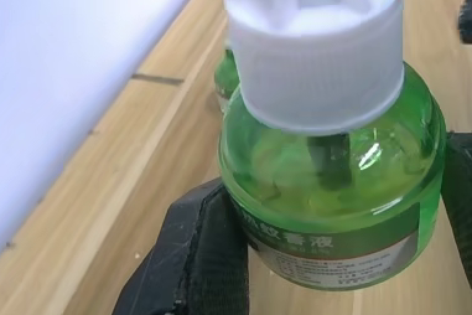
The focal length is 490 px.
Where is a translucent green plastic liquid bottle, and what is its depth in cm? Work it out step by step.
Position in the image: (379, 195)
Edges: (234, 200), (442, 166)
Apparent size = √((442 − 234)² + (200 − 166)²) = 211 px
Physical size ≈ 3.6 cm
Distance = focal length × physical size ÷ apparent size = 490 × 3.6 ÷ 211 = 8.4 cm
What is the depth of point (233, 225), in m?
0.092
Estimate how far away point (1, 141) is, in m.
0.260
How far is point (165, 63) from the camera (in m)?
0.379
